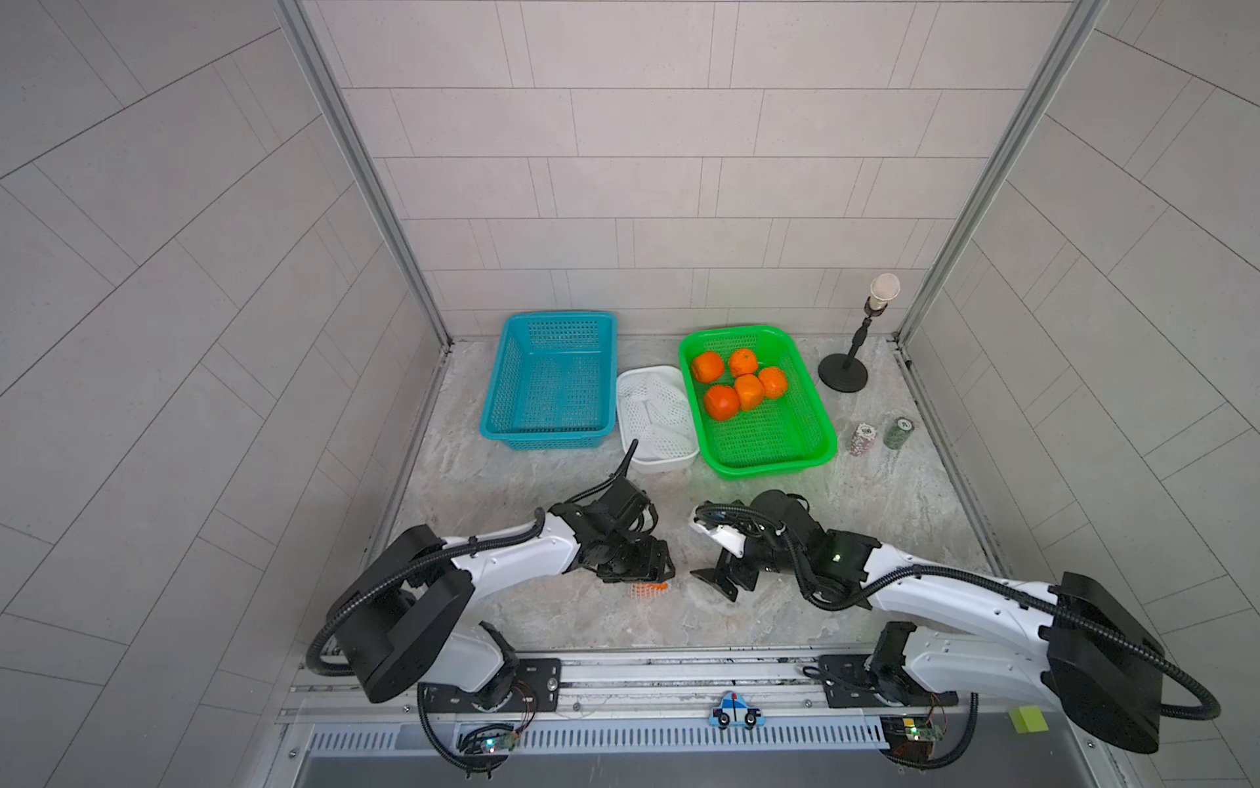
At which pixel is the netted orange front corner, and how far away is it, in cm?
(774, 382), 105.7 cm
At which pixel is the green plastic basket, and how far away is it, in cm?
(758, 410), 107.6 cm
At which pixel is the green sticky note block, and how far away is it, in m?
(1025, 720), 0.688 m
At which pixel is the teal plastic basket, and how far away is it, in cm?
(552, 384), 112.5 cm
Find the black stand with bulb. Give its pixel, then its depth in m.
(845, 373), 1.140 m
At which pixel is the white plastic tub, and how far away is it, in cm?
(654, 402), 100.4 cm
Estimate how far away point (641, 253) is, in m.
1.074
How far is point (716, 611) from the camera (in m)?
0.815
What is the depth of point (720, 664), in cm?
76.8
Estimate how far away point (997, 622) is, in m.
0.463
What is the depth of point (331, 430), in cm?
84.0
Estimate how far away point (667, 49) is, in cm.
77.5
